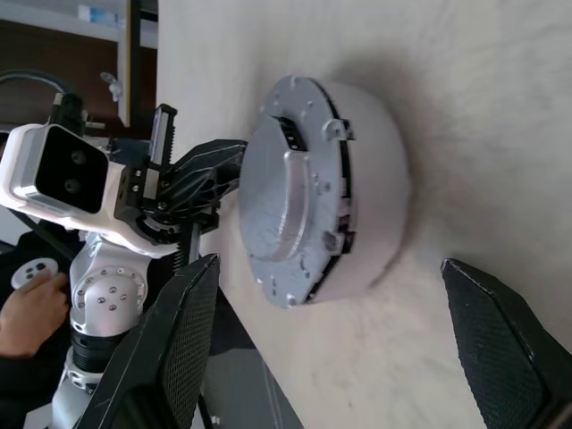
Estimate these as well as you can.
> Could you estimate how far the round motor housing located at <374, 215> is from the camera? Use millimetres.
102
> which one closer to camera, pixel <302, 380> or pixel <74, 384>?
pixel <302, 380>
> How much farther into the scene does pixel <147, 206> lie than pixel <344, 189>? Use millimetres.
101
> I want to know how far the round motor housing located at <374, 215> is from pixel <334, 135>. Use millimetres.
26
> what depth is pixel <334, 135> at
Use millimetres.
94
